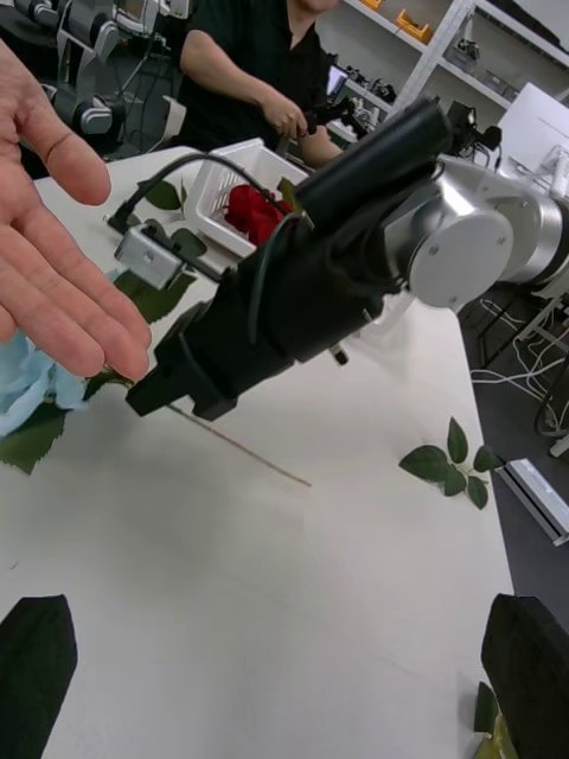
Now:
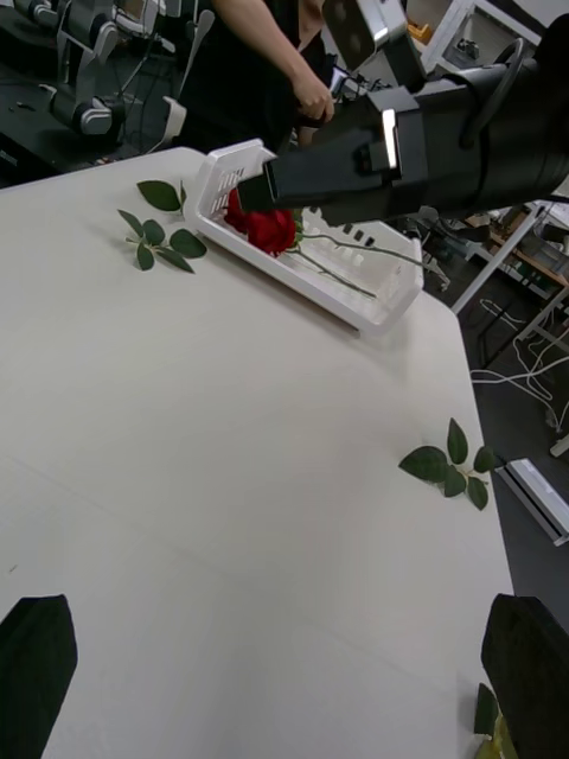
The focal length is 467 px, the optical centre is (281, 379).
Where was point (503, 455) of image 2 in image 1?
[502, 455]
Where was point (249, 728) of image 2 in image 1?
[249, 726]
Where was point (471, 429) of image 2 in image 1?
[471, 429]
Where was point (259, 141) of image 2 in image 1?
[259, 141]
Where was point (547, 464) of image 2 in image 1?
[546, 464]
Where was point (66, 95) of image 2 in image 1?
[67, 94]
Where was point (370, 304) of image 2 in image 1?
hidden
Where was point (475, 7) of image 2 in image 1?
[476, 7]
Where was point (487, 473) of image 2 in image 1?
[487, 473]
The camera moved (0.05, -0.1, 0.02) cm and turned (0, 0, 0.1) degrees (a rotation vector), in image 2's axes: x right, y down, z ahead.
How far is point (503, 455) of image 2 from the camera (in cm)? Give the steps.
Same point in image 1: (502, 455)
Lens distortion: small
Without the rotation = (502, 455) rotated by (0, 0, -0.1) degrees = (502, 455)
Shift in x = 502 - 503 = -1 px, too small to triangulate
Depth by eye ≈ 248.3 cm
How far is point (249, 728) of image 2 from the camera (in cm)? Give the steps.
Same point in image 1: (249, 726)
Lens distortion: too large to triangulate
Depth by eye ≈ 27.6 cm
